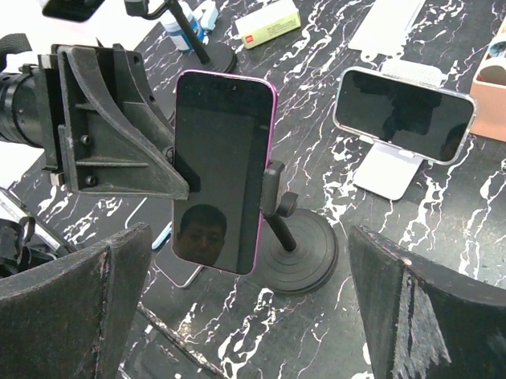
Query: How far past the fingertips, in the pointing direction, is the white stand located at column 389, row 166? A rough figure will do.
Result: 23cm
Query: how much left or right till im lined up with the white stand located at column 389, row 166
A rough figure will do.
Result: right 17cm
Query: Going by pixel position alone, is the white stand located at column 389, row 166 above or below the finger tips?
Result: above
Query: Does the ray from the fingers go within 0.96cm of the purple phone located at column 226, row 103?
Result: no
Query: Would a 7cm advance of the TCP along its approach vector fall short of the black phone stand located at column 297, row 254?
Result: yes
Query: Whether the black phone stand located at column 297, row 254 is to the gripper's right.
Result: yes
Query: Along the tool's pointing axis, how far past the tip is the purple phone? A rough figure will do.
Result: 11cm
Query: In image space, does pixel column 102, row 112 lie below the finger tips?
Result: no
